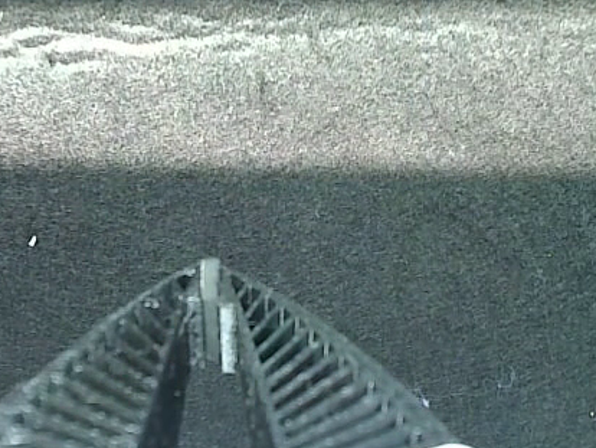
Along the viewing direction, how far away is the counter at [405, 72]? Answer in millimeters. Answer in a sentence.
The estimated depth of the counter at [405, 72] from the camera is 214 millimeters.
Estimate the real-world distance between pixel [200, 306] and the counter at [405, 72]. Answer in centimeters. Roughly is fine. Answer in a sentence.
The estimated distance from the counter at [405, 72] to pixel [200, 306] is 12 centimeters.
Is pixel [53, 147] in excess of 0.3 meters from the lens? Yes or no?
No.
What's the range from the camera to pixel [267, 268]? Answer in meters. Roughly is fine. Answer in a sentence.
In this image, the depth of pixel [267, 268] is roughly 0.23 meters.
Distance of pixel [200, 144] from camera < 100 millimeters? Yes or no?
No.
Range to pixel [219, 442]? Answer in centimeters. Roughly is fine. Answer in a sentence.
The camera is separated from pixel [219, 442] by 25 centimeters.
